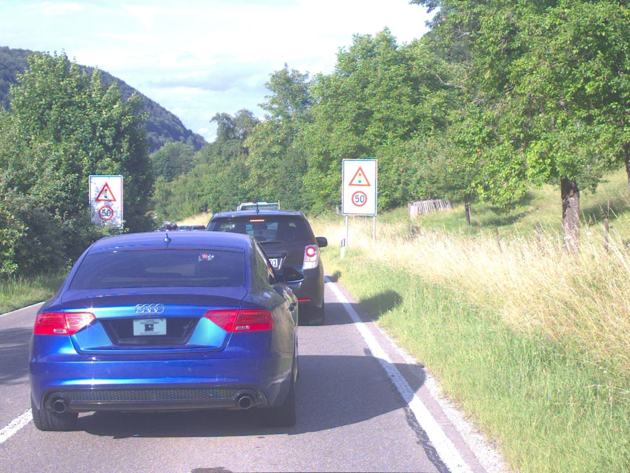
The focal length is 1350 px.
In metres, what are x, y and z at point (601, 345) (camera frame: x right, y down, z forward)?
(2.61, 0.99, 12.28)

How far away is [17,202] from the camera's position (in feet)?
144

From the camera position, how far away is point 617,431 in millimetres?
8685

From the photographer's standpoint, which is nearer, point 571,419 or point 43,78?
point 571,419

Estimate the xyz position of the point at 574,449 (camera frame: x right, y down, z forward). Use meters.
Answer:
(1.58, 1.29, 8.22)

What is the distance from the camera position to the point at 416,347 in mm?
15348

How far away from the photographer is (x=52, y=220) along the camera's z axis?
46405 millimetres

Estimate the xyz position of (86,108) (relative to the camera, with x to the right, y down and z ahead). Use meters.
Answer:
(-9.61, -5.31, 56.67)

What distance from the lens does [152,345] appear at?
28.1ft

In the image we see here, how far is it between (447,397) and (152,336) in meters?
3.48

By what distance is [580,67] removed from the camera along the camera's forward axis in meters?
21.8

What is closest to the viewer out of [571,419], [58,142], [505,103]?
[571,419]

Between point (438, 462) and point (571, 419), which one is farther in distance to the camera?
point (571, 419)

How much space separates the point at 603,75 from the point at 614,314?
25.2 feet

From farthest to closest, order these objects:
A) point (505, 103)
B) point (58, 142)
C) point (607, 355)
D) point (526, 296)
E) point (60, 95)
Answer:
1. point (60, 95)
2. point (58, 142)
3. point (505, 103)
4. point (526, 296)
5. point (607, 355)

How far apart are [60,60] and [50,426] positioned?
49012mm

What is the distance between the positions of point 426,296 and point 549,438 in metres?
12.2

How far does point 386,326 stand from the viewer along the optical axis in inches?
733

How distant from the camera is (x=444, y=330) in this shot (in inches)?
627

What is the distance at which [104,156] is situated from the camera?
56.0 meters

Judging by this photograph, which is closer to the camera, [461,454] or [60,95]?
[461,454]

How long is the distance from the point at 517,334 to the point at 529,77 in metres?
9.86

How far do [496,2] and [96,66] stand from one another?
32.9m
